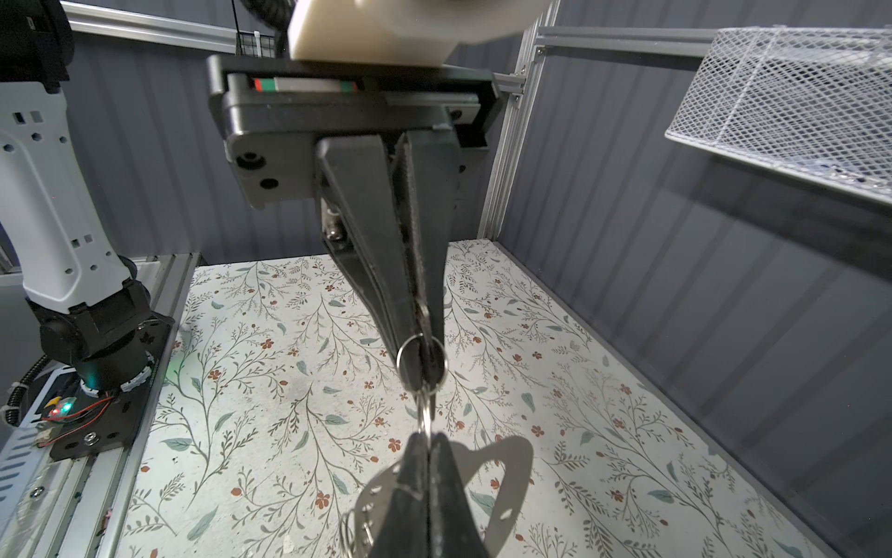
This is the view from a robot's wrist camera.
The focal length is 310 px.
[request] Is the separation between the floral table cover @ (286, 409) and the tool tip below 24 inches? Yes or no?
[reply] yes
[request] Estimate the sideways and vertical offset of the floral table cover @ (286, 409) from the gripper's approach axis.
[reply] left 7.4 inches; down 10.0 inches
